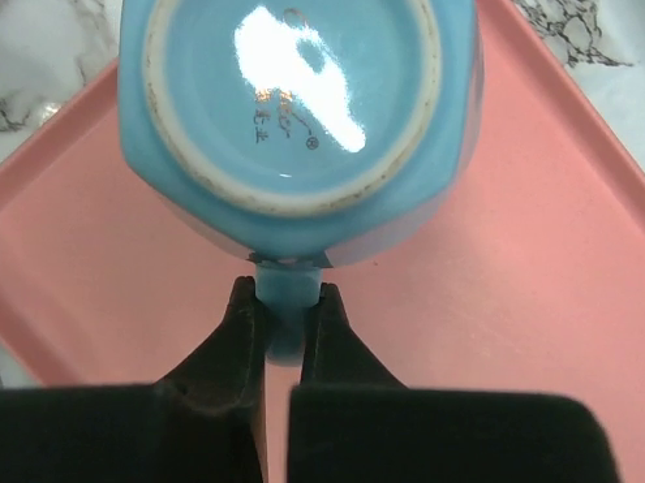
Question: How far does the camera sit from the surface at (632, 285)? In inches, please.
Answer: approx. 7.7 inches

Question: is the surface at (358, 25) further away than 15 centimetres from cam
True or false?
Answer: false

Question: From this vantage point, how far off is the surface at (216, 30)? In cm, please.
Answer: approx. 8.1 centimetres

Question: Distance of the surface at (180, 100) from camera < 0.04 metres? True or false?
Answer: false

